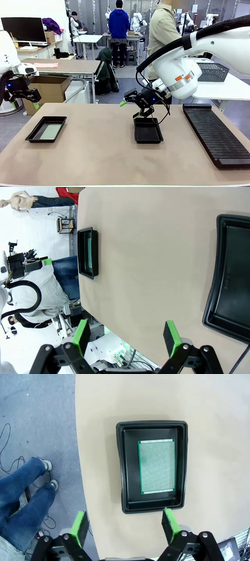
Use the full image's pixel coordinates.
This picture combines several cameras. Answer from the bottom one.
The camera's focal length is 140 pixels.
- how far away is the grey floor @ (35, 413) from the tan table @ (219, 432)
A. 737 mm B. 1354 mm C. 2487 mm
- B
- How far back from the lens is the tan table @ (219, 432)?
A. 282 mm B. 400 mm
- A
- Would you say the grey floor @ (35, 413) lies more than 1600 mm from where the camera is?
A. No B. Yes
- A
